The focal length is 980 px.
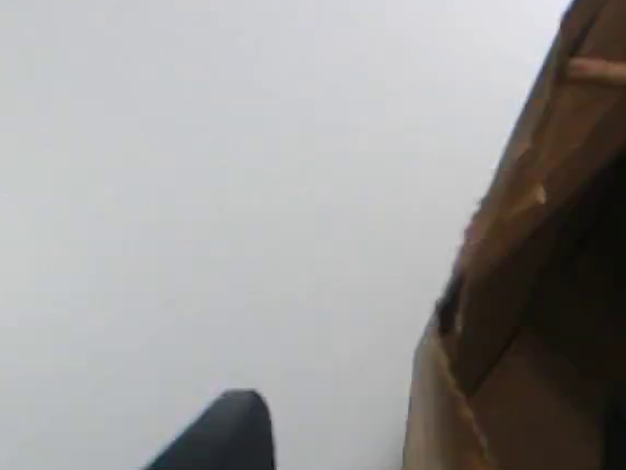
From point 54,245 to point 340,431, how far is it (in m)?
0.133

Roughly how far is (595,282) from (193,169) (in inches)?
6.56

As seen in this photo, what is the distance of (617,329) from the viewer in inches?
14.59

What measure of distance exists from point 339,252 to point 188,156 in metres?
0.073

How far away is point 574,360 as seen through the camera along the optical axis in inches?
14.55

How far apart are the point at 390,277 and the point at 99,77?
0.476ft

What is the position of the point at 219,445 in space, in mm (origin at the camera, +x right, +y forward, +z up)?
(-9, 101, -21)

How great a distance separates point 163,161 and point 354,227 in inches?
3.19

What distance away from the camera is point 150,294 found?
1.291ft

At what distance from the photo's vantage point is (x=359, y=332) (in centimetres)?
38.5

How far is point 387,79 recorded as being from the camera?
1.344 ft

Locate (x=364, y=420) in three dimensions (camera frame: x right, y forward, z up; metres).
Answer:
(0.020, 0.377, -0.071)

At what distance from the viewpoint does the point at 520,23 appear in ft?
1.354

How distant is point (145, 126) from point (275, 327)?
0.323 ft

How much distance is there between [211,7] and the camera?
1.382ft

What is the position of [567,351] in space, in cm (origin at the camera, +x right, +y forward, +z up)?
(9.7, 37.1, -4.5)

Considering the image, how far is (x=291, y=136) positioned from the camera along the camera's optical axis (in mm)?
406

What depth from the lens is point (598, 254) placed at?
377 millimetres
